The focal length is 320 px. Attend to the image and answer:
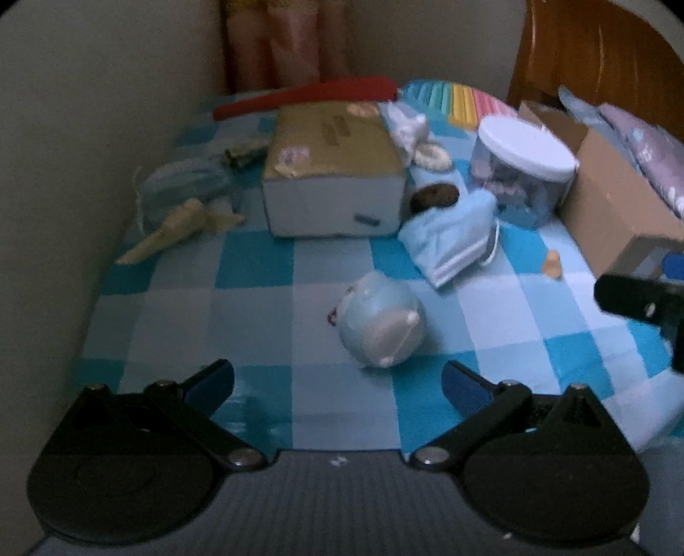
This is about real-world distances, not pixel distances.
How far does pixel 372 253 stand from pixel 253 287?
3.44 inches

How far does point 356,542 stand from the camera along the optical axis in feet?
0.118

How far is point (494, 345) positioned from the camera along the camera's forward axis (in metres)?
0.183

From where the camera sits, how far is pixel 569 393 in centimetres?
7.3

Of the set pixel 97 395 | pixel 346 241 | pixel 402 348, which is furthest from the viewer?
pixel 346 241

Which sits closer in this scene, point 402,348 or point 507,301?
point 402,348

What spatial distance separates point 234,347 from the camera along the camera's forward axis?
18.1cm

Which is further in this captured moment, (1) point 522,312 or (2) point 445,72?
(2) point 445,72

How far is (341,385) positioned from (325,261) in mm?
91

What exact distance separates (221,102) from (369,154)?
363 mm

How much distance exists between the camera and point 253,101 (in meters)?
0.384

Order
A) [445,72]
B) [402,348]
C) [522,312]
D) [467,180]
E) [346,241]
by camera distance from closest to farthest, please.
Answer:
[402,348]
[522,312]
[346,241]
[467,180]
[445,72]

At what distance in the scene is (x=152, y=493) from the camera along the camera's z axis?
41 mm

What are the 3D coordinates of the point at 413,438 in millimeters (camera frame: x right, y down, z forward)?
(39, 79, 150)

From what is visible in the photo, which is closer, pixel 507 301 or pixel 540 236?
pixel 507 301

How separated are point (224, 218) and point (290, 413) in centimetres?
16.1

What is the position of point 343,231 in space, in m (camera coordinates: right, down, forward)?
(0.004, -0.041, 0.230)

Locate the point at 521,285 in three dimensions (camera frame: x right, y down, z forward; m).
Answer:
(0.138, -0.002, 0.213)

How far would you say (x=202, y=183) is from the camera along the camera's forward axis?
24.9 centimetres

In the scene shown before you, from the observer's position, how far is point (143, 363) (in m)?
0.170

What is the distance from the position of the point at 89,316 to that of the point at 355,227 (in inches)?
8.55

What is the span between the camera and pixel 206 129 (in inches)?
14.20

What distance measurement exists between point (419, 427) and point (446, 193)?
17.3cm
